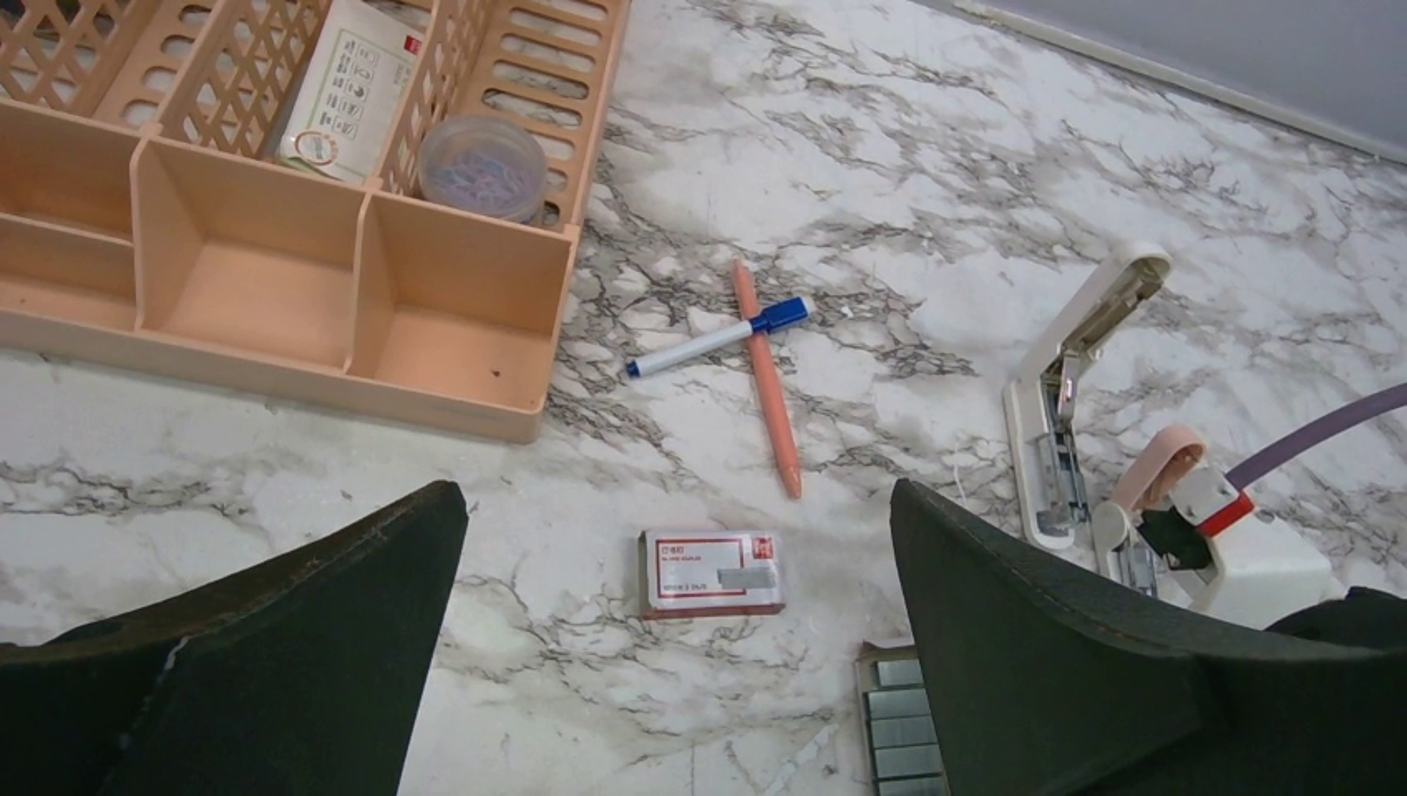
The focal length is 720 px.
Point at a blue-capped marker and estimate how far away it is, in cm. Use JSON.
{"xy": [714, 340], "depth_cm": 38.7}
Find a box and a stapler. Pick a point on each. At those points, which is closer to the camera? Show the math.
Box: pixel (710, 572), depth: about 33.7 cm
Stapler: pixel (1062, 400), depth: about 40.6 cm
Comparison: 33.7 < 40.6
Answer: box
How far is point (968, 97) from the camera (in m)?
0.543
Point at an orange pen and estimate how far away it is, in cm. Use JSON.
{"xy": [772, 400], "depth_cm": 38.8}
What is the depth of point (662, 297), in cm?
40.4
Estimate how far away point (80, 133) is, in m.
0.267
